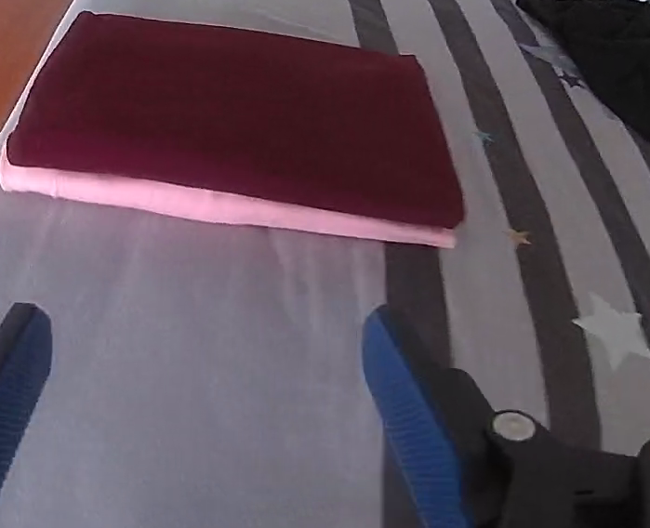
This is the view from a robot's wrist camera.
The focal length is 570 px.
what depth is point (215, 508) at
(A) 10.5 inches
(B) 6.4 inches
Answer: A
For the log: distance between point (215, 508) and point (319, 77)?
(A) 6.0 inches
(B) 12.3 inches
Answer: B
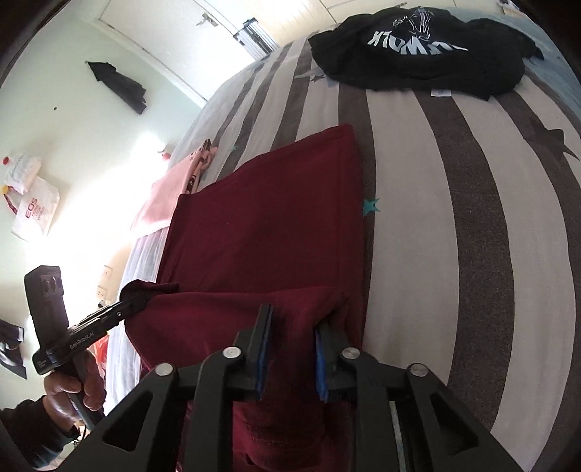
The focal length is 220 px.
what depth is point (359, 193) at
(A) 2.3 inches
(B) 6.6 inches
(C) 1.4 inches
(D) 3.9 inches
Answer: B
For the log: distance between point (425, 82) and point (296, 334)?
(A) 11.4 inches
(B) 17.5 inches
Answer: A
